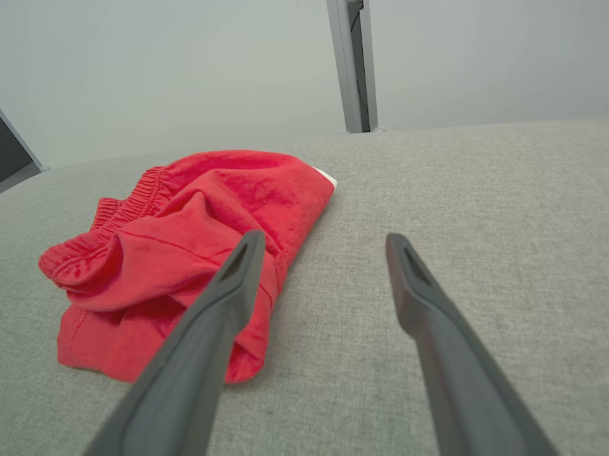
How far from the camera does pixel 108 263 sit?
175 millimetres

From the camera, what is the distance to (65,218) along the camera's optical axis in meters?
0.357

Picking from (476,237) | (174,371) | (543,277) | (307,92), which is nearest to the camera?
(174,371)

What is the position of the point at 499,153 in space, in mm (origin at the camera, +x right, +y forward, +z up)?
(180, 271, 69)

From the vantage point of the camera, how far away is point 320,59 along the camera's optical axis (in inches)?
24.15

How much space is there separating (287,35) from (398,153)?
439 mm

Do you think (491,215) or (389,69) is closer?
(491,215)

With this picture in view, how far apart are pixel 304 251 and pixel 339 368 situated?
8.9 centimetres

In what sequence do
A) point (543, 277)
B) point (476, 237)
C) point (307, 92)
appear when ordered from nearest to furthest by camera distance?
point (543, 277) → point (476, 237) → point (307, 92)

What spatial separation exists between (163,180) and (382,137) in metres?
0.245

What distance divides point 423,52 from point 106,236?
596 mm

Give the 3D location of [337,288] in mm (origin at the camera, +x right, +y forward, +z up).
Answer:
(20, 187, -36)

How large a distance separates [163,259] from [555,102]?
707 mm

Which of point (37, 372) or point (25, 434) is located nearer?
point (25, 434)

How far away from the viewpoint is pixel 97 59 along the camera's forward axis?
2.428 ft

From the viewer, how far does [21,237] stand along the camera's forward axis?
34.7 centimetres

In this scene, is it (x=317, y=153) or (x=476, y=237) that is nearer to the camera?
(x=476, y=237)

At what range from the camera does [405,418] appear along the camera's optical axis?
12.7 centimetres

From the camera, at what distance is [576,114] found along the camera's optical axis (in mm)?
535

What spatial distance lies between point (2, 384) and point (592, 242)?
370 millimetres

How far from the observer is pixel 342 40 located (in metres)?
0.584

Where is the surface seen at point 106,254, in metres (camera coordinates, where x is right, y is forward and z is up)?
(-0.107, 0.175, -0.015)

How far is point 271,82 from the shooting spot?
2.189 ft
